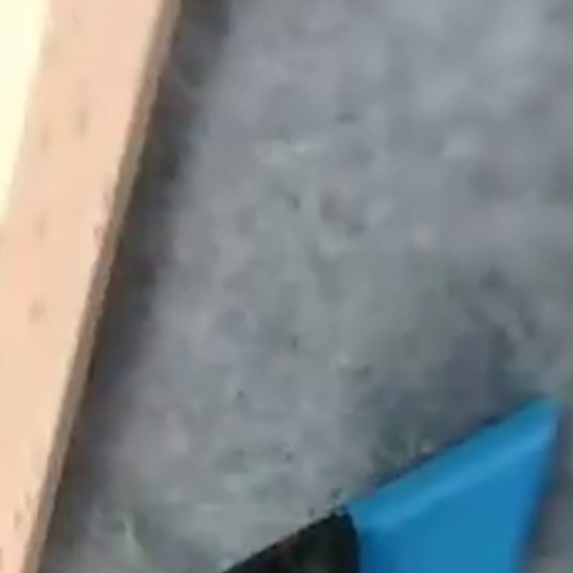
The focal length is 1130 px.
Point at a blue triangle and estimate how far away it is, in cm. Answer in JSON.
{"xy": [442, 534], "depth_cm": 11.5}
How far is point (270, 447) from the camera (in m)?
0.120
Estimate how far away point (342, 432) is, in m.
0.119
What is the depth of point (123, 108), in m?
0.098
